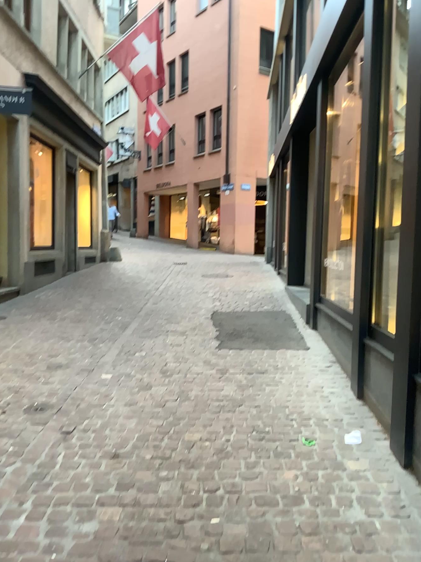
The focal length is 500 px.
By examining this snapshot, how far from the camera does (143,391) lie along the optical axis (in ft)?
12.7

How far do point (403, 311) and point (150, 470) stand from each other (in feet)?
5.08

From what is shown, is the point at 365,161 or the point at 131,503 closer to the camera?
the point at 131,503

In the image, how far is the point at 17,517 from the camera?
2.25 m

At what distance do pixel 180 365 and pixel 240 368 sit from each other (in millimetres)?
537

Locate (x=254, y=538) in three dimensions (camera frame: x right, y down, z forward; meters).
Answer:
(0.18, 1.06, 2.08)

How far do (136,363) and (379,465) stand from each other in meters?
2.50

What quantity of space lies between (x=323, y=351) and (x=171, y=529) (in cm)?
308

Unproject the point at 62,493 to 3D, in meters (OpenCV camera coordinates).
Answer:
(-0.72, 1.03, 2.44)

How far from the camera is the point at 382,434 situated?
3.07 m

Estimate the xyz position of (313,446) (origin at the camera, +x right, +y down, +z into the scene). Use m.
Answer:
(0.60, 0.96, 2.92)

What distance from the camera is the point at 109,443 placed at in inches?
117

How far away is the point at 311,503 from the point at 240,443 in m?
0.69

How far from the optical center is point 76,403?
142 inches

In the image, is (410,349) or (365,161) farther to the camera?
(365,161)

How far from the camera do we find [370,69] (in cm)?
346

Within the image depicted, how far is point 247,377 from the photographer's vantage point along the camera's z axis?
418 centimetres

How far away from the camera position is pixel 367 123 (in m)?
3.45

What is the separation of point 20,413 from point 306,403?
1985 millimetres

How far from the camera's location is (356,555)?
1.97 metres
